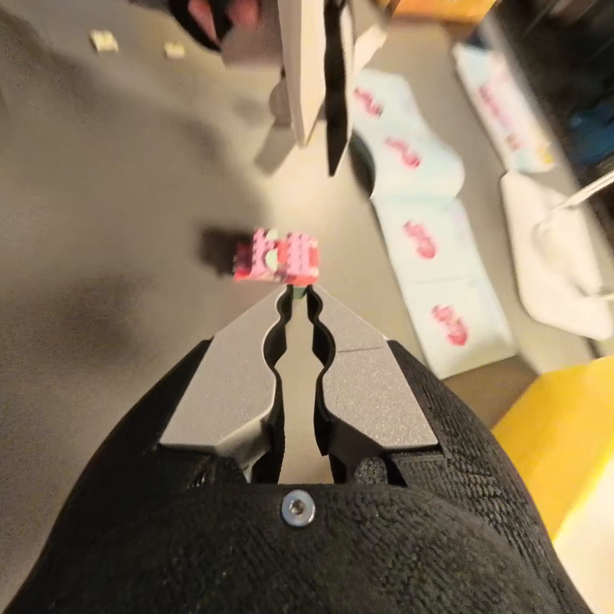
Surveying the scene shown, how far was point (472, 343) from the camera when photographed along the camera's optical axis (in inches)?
11.51

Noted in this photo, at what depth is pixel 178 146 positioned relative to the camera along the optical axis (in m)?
0.239

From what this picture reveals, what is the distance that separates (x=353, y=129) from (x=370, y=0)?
11.30 inches

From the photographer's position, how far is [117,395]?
0.171m

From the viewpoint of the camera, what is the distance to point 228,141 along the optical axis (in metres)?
0.259

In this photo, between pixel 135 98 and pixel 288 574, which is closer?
pixel 288 574

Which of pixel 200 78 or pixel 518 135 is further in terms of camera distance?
pixel 518 135

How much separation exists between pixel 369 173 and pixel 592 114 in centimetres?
394.0

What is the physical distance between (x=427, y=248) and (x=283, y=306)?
244 millimetres

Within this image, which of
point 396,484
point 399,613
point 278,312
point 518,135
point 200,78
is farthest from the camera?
point 518,135

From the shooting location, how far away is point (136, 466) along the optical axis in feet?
0.193

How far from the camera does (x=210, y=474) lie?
5.9cm

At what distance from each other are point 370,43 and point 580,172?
2879 mm

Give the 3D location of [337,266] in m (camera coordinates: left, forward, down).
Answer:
(-0.028, 0.261, -0.037)

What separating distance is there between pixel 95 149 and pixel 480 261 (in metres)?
0.391

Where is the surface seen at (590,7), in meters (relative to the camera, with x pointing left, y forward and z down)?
(-2.588, 2.699, -2.738)

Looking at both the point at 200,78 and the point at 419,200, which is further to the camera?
the point at 419,200

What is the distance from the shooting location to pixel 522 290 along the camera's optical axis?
13.57 inches

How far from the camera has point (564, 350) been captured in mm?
346

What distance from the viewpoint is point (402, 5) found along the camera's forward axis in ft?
1.408

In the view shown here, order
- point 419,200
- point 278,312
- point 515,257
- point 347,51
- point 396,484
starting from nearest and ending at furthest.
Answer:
point 396,484
point 278,312
point 347,51
point 419,200
point 515,257

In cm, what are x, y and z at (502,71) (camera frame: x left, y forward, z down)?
(-34.5, 51.6, -41.7)

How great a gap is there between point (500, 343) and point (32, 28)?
19.87 inches
